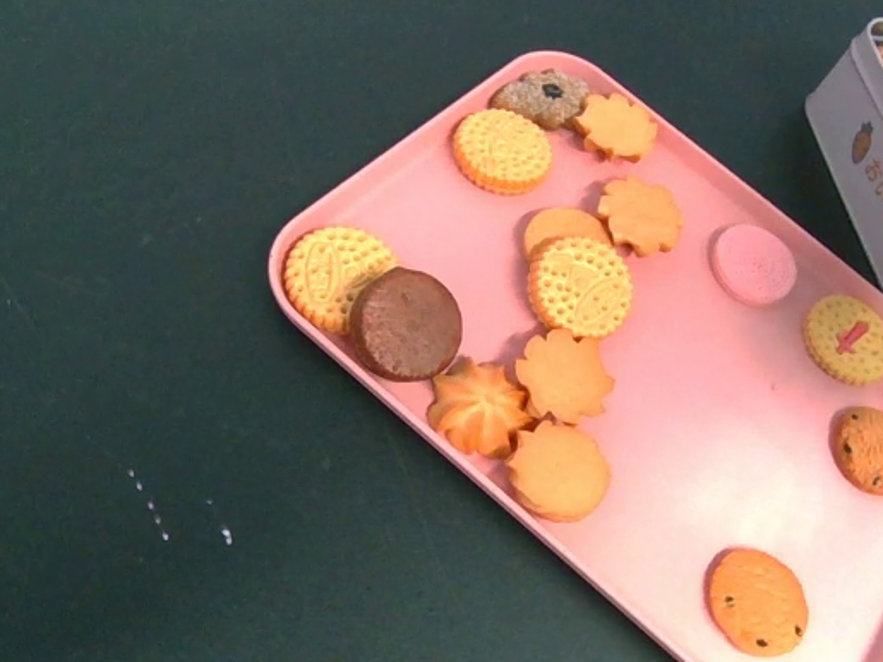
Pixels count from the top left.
Query: Which horizontal direction does the pink tray seen at (724, 403) take toward the dark brown cookie seen at (405, 323) in this image, right or left?
Result: left
Query: With respect to the dark brown cookie seen at (405, 323), is the orange cookie seen at (753, 589) on the right or the left as seen in the photo?
Result: right
Query: Is the dark brown cookie seen at (405, 323) wider than 10cm in width? Yes or no?
Result: no
Query: Moving the orange cookie seen at (753, 589) toward the dark brown cookie seen at (405, 323): up or down, as seen in the picture?
Result: up
